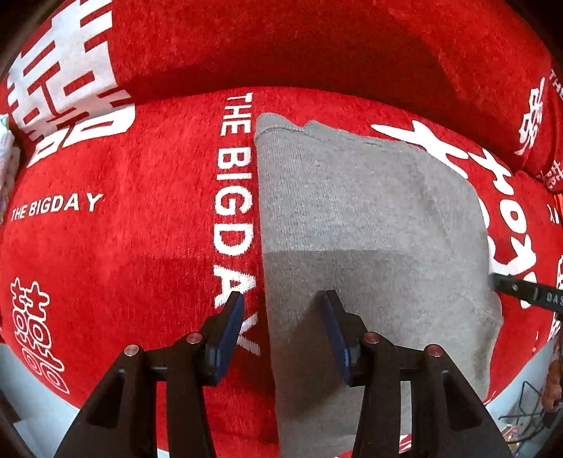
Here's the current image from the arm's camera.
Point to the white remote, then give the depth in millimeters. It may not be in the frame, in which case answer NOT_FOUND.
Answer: NOT_FOUND
Locate a red plush cover and estimate the distance from the camera (millimeters). It may not be in the frame, in which case answer NOT_FOUND.
Answer: (123, 247), 188 mm
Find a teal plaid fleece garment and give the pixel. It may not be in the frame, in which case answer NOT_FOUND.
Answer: NOT_FOUND
Has the small grey knit garment @ (369, 229) got more than 210 mm of space between it and the camera? (Y/N)
It may not be in the frame, in which case answer NOT_FOUND.
Answer: N
